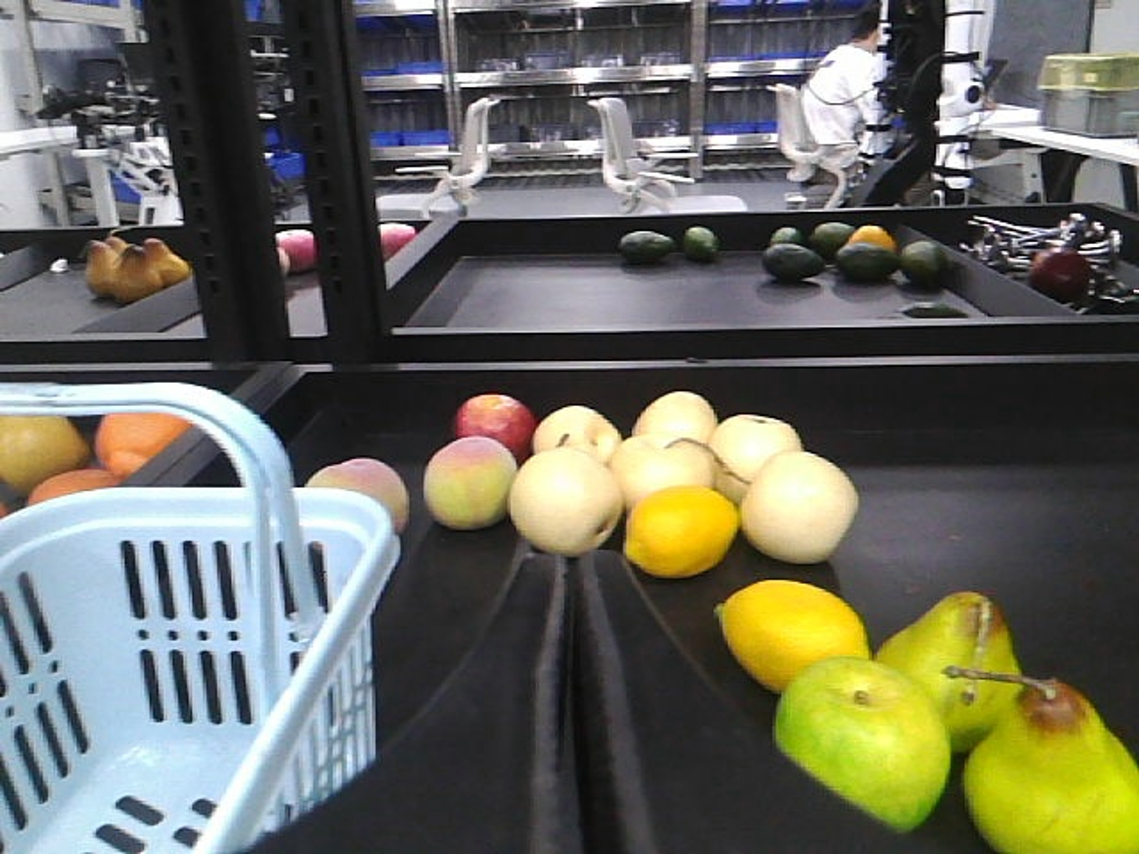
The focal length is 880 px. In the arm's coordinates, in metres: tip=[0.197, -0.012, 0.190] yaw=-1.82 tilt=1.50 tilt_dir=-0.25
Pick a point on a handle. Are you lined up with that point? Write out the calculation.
Handle: pixel (246, 440)
Where the gripper would land, going straight down: below the image
Error right in the image ≈ -0.107 m
Error up in the image ≈ 0.174 m
Image right, in the arm's axes = (cos(yaw), sin(yaw)) = (cos(-1.82), sin(-1.82)) = (-0.247, -0.969)
Image up, in the arm's axes = (-sin(yaw), cos(yaw)) = (0.969, -0.247)
Move = error right · image right + error up · image up = -0.107 · (-0.247, -0.969) + 0.174 · (0.969, -0.247) = (0.195, 0.061) m
New position = tip + move = (0.197, -0.012) + (0.195, 0.061) = (0.392, 0.049) m
Length of the move = √(0.195² + 0.061²) = 0.204 m
Lined up (within 0.02 m)? 0.204 ≥ 0.02, so no
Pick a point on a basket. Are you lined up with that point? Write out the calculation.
Basket: pixel (187, 701)
Where the gripper would land, going straight down: below the image
Error right in the image ≈ -0.198 m
Error up in the image ≈ 0.273 m
Image right, in the arm's axes = (cos(yaw), sin(yaw)) = (cos(-1.82), sin(-1.82)) = (-0.247, -0.969)
Image up, in the arm's axes = (-sin(yaw), cos(yaw)) = (0.969, -0.247)
Move = error right · image right + error up · image up = -0.198 · (-0.247, -0.969) + 0.273 · (0.969, -0.247) = (0.313, 0.124) m
New position = tip + move = (0.197, -0.012) + (0.313, 0.124) = (0.510, 0.112) m
Length of the move = √(0.313² + 0.124²) = 0.337 m
Lined up (within 0.02 m)? 0.337 ≥ 0.02, so no
